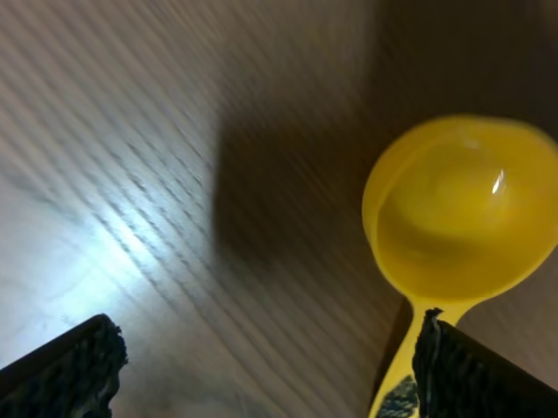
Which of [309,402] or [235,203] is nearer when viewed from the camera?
[235,203]

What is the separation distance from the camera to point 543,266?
16.7 centimetres

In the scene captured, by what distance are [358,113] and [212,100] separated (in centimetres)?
5.6

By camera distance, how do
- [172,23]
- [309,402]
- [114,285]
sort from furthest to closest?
1. [309,402]
2. [114,285]
3. [172,23]

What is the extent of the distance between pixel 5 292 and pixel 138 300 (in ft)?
0.180

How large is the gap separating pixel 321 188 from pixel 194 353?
9.1 cm

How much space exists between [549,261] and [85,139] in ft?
0.655

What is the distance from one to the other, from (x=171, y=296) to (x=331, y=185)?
0.081 m

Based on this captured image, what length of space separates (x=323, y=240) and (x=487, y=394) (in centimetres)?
9.3

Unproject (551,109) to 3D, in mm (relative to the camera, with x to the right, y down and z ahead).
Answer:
(108, -39, 150)

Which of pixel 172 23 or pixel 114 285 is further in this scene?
pixel 114 285

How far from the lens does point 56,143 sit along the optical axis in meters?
0.140

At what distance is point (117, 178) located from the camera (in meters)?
0.145

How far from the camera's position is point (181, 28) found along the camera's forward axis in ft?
0.440

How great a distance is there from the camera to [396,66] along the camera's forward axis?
0.467 feet

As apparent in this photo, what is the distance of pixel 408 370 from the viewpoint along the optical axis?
0.563ft

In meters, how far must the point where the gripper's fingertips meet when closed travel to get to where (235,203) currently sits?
0.067

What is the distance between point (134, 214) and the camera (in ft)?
0.487

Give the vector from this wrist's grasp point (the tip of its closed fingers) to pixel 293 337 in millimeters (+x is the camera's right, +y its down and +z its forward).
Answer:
(9, 23, 71)

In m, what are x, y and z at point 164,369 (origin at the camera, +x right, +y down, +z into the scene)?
(-0.051, 0.072, 0.166)

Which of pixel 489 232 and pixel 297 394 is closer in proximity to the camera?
pixel 489 232

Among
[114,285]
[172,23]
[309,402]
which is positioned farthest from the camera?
[309,402]

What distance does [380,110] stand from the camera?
146mm

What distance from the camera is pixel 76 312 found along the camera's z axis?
157 millimetres

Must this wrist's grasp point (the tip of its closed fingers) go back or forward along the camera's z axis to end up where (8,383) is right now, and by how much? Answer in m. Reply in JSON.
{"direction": "back", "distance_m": 0.034}

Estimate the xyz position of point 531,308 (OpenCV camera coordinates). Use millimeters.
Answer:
(114, 45, 171)

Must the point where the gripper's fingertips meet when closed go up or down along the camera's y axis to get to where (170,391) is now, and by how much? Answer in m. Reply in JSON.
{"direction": "down", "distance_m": 0.049}
